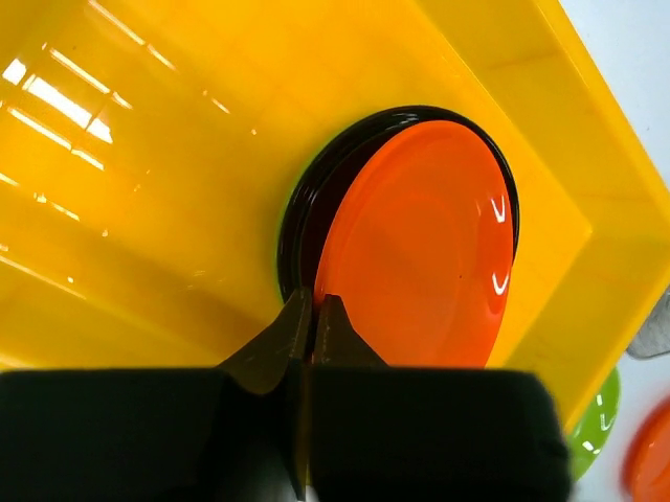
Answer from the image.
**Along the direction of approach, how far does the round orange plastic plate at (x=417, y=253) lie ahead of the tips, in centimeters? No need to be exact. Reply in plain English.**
About 4 cm along the axis.

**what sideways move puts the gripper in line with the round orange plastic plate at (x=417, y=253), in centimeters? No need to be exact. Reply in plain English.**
Around 5 cm to the right.

